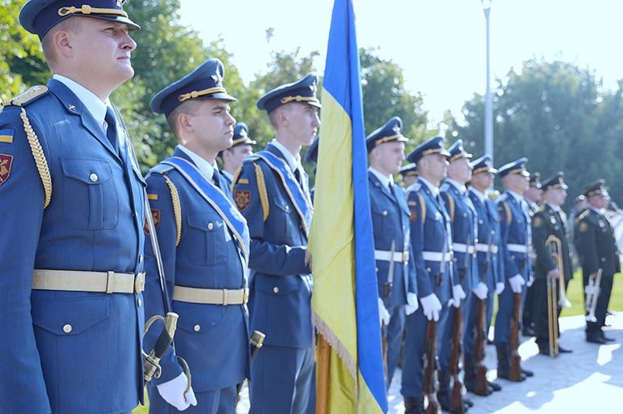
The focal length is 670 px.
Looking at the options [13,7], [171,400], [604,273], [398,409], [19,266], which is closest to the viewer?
[19,266]

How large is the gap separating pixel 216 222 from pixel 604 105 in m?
38.8

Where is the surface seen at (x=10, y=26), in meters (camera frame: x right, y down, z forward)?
(-3.36, -2.02, 7.51)

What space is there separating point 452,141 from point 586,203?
90.6ft

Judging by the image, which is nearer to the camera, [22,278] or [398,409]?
[22,278]

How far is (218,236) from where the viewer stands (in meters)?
2.99

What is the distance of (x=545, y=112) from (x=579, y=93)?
2260mm

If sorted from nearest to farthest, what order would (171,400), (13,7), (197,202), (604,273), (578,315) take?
(171,400)
(197,202)
(13,7)
(604,273)
(578,315)

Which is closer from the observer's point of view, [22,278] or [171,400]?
[22,278]

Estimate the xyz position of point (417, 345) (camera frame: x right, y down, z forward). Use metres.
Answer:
(0.87, 1.14, 5.51)

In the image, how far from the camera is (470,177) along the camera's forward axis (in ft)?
23.8

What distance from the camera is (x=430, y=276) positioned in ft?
18.7

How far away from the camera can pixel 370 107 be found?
2098cm

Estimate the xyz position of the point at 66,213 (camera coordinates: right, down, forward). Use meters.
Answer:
(-0.71, 0.02, 1.93)

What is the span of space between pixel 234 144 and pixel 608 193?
34.6m

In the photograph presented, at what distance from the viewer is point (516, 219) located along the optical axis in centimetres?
810

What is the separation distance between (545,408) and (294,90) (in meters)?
3.94

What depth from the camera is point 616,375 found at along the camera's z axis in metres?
7.36

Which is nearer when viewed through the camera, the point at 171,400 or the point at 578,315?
the point at 171,400

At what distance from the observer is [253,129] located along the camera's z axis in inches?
818

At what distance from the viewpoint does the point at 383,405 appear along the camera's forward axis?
330 cm

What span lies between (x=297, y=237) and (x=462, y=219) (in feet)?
10.6

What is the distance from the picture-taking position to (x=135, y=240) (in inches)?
83.7
